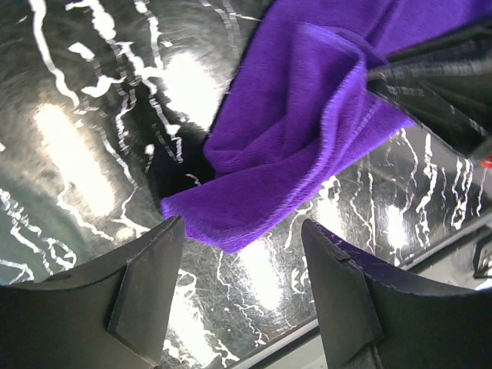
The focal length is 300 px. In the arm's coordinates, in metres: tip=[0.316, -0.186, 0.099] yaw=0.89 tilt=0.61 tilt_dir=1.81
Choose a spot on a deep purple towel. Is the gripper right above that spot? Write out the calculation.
Deep purple towel: at (300, 117)
Spot straight below the gripper: (222, 200)
Error right in the image ≈ 0.054 m
Error up in the image ≈ 0.045 m
Image right, in the arm's axes = (cos(yaw), sin(yaw)) = (cos(0.89), sin(0.89)) = (0.629, 0.777)
Image up, in the arm's axes = (-sin(yaw), cos(yaw)) = (-0.777, 0.629)
Move = error right · image right + error up · image up = 0.054 · (0.629, 0.777) + 0.045 · (-0.777, 0.629) = (-0.001, 0.070) m
Goal = tip + move = (0.316, -0.186) + (-0.001, 0.070) = (0.315, -0.116) m
Length of the move = √((-0.001)² + 0.070²) = 0.070 m
Lined up (within 0.02 m)? 0.070 ≥ 0.02, so no
